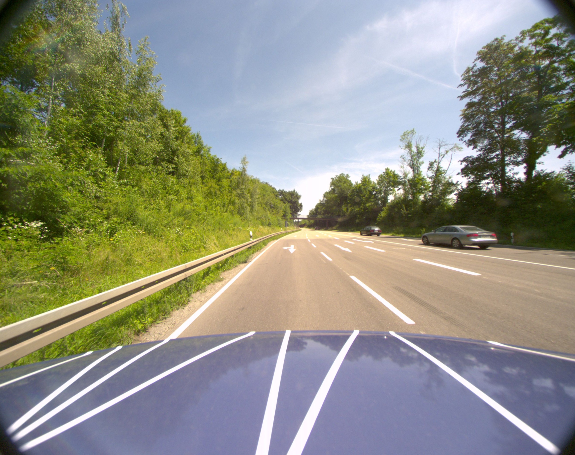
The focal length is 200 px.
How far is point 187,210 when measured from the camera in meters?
15.6

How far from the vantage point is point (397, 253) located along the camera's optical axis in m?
11.9

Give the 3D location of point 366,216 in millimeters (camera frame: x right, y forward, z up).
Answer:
(20705, 53614, 3652)

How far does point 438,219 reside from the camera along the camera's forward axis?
27869 mm

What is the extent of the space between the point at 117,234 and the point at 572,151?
27400 mm

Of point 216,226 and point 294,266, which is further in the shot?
point 216,226

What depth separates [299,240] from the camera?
24.0 m

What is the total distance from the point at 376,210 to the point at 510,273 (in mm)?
46209

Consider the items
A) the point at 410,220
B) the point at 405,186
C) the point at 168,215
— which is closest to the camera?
the point at 168,215

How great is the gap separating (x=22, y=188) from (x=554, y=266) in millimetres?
18130

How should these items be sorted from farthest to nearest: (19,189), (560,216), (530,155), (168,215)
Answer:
(530,155) → (560,216) → (168,215) → (19,189)

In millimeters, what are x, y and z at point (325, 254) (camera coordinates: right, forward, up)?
(2130, 11770, -1467)

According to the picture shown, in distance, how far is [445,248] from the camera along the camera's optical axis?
535 inches

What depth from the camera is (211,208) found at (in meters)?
21.1

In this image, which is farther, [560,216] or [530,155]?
[530,155]

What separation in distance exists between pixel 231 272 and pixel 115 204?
237 inches

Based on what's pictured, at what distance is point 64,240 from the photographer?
6.54 meters

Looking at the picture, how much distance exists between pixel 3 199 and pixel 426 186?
41289mm

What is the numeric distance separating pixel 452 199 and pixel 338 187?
157 feet

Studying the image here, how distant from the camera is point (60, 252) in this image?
5.54 m

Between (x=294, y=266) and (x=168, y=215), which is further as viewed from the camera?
(x=168, y=215)

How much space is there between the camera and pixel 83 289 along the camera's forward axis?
16.2 ft

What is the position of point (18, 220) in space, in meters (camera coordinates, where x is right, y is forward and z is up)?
(-7.17, 5.35, 0.24)
